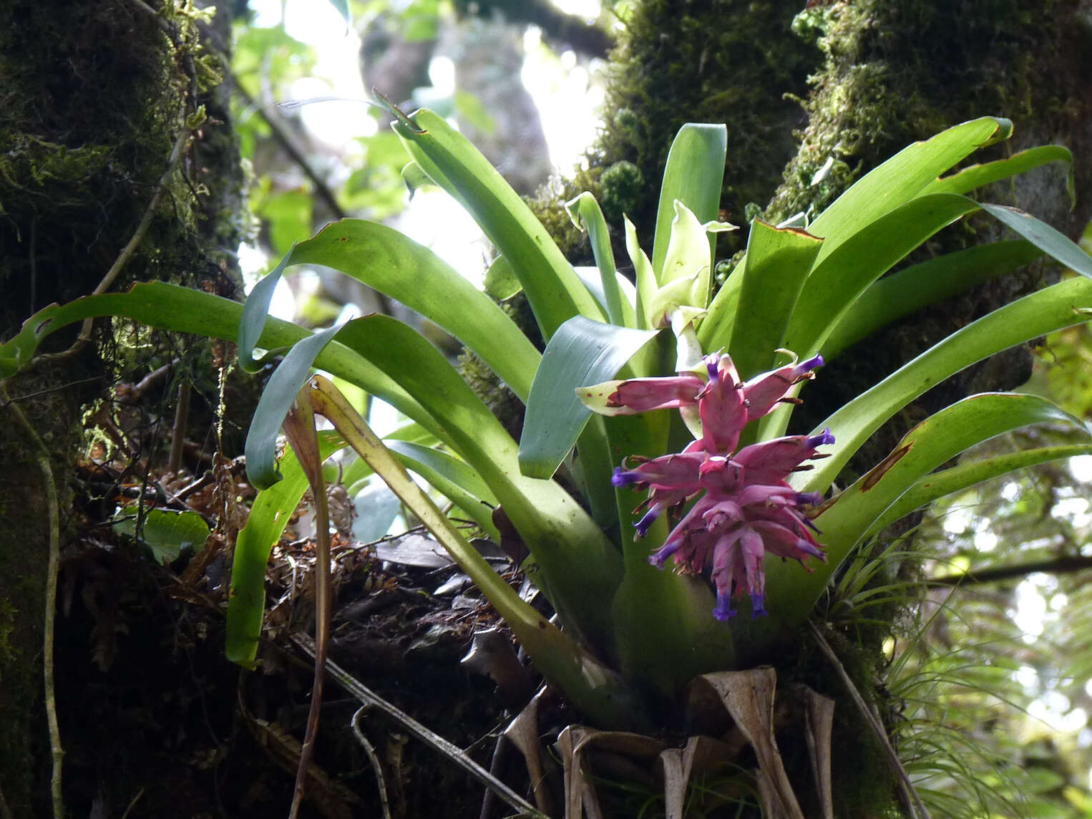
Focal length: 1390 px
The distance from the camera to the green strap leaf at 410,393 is 0.80 meters.
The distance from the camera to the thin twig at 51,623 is 0.78 meters.
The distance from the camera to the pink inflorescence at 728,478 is 0.68 meters.
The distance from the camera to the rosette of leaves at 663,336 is 0.78 meters.
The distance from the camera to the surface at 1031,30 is 1.05 meters.
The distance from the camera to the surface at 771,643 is 0.82 meters.
